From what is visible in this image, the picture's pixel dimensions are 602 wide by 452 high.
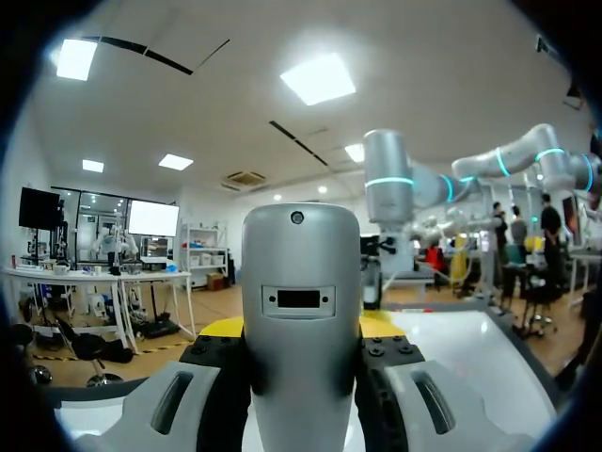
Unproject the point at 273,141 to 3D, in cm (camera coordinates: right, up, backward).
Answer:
(-51.0, 143.7, -288.1)

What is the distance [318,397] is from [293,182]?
15.797 feet

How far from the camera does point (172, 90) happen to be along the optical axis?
142.2 cm

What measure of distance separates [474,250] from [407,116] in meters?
2.831

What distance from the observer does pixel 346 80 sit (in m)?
1.528

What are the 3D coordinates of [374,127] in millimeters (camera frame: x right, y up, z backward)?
(998, 1521, -2468)

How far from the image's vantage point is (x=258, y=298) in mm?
72

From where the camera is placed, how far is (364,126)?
97.10 inches

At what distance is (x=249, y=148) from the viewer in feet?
9.950

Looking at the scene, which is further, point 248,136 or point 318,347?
point 248,136

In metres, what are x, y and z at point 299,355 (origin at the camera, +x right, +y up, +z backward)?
(-0.002, -0.047, -0.066)

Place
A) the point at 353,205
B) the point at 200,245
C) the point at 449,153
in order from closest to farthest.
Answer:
1. the point at 449,153
2. the point at 200,245
3. the point at 353,205

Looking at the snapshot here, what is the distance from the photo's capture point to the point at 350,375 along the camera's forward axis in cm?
7.2

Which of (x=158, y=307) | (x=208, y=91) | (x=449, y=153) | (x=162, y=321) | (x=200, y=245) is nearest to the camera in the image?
(x=208, y=91)

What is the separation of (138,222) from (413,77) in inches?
129.54

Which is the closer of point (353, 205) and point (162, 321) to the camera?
point (162, 321)

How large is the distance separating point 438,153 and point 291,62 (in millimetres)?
2981

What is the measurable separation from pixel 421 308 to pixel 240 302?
3.297 m

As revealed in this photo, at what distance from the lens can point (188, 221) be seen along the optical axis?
4.290 meters

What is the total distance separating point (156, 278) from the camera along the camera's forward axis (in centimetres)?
138.7

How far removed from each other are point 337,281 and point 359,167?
4.219 meters

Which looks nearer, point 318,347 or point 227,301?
point 318,347

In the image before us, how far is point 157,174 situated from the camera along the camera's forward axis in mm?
3408
